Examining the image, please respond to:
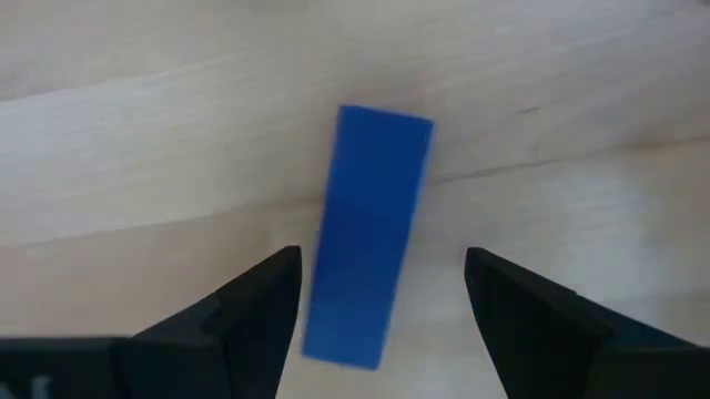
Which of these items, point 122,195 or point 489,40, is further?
point 122,195

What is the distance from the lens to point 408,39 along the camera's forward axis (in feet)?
0.355

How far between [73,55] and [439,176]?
12.7 centimetres

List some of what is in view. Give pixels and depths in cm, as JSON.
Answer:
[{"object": "purple brick", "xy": [369, 232], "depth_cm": 10.3}]

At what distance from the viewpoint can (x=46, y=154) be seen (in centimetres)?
12.3

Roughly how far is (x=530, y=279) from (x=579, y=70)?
0.068 m

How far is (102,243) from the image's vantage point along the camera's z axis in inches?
5.11

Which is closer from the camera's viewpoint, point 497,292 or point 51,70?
point 497,292

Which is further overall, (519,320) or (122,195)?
(122,195)

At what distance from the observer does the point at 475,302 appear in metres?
0.099

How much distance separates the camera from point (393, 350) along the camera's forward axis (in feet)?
0.428

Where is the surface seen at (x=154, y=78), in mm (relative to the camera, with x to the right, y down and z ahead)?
(-66, -39, 119)

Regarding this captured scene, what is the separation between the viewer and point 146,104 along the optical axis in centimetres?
12.1

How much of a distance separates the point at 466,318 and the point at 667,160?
0.080 metres

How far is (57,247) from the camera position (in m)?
0.130

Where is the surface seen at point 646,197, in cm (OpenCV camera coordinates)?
(9.2, 0.1, 11.1)

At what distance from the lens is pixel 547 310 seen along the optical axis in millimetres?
68

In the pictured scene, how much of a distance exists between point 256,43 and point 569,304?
0.108 m
